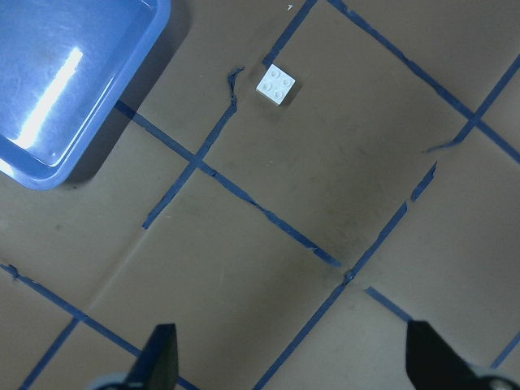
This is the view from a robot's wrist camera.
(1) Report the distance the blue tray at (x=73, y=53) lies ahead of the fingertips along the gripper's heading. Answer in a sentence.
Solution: Along the tool axis, the blue tray at (x=73, y=53) sits beyond the tool tip by 27.9 centimetres.
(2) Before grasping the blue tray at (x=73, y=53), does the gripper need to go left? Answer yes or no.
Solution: Yes
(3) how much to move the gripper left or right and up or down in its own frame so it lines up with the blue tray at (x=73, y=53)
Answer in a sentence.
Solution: The alignment correction needed for the blue tray at (x=73, y=53) in the tool frame is 22.2 centimetres left and 18.5 centimetres up.
